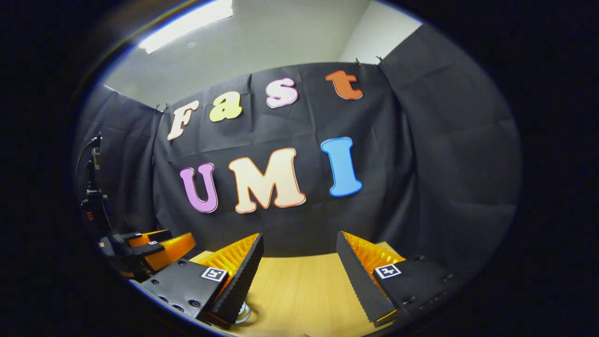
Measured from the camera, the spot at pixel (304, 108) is 0.807 metres away.
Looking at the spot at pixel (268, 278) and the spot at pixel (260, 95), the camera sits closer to the spot at pixel (268, 278).
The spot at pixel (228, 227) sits 0.747 metres from the camera.
